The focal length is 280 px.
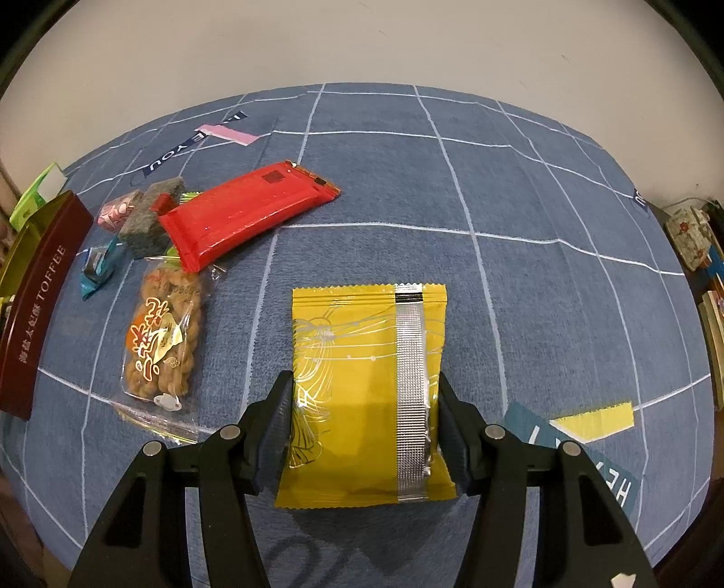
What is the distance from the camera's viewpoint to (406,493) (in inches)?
3.48

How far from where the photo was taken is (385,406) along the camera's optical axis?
9.9 centimetres

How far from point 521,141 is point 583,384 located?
0.865 feet

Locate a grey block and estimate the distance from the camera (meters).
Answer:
[147,222], 0.141 meters

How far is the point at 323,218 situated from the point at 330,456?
13.6cm

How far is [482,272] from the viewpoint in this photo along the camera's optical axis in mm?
152

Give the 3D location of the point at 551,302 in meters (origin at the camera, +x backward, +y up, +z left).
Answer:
(-0.143, 0.003, -0.117)

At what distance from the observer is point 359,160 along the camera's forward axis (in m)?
0.20

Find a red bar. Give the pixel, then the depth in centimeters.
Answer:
[245, 217], 14.6 centimeters

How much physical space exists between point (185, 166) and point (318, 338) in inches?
9.34

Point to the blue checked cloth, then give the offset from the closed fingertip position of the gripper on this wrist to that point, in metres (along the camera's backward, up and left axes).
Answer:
(521, 181), offset (-0.068, 0.147, -0.140)

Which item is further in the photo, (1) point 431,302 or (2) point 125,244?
(2) point 125,244

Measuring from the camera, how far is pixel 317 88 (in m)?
0.29

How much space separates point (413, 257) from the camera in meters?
0.16

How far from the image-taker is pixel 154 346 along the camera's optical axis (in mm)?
107

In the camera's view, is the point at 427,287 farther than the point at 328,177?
No

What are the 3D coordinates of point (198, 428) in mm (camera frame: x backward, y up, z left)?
(-110, -59, 79)

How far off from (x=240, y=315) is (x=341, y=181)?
11.8cm

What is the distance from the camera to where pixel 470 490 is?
0.06 m

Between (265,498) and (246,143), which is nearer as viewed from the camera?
(265,498)
